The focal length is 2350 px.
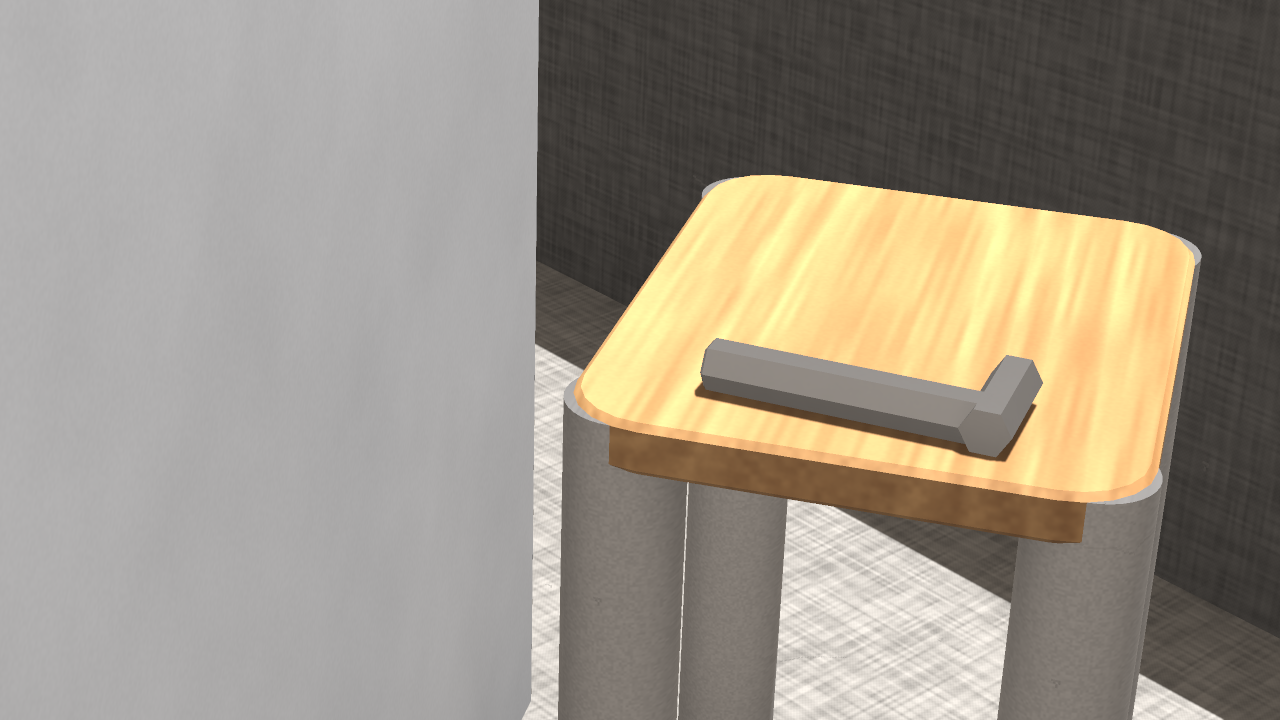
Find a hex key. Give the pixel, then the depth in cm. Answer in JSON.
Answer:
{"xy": [878, 393], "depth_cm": 31.6}

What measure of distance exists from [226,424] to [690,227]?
110 millimetres

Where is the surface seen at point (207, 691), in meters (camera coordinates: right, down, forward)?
(-0.055, 0.042, 0.297)

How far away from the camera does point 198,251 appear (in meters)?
0.275

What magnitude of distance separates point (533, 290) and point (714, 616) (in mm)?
68

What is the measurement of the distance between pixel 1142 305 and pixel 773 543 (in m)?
0.089

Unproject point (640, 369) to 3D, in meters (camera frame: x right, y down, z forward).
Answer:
(0.000, 0.001, 0.332)

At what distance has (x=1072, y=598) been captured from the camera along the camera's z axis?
31.1 centimetres

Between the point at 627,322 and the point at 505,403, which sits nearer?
the point at 627,322

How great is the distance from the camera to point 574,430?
0.323 metres

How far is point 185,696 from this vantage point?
28.9cm

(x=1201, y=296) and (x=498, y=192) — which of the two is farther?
(x=1201, y=296)

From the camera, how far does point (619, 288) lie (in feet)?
2.110

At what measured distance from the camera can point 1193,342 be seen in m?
0.499

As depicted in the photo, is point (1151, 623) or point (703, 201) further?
point (1151, 623)

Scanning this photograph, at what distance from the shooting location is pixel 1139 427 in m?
0.321

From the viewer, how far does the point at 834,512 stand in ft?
1.792

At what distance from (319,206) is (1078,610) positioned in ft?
0.375
